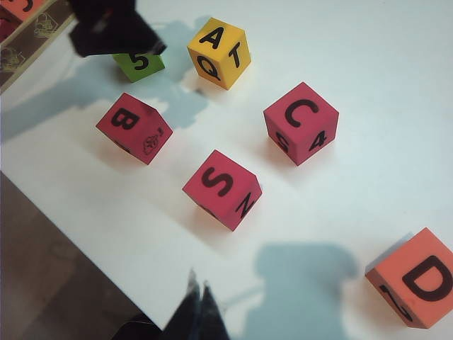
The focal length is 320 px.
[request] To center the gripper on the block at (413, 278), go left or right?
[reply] right
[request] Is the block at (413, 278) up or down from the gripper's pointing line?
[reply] down
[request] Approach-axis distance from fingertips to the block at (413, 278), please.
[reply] about 9.8 cm
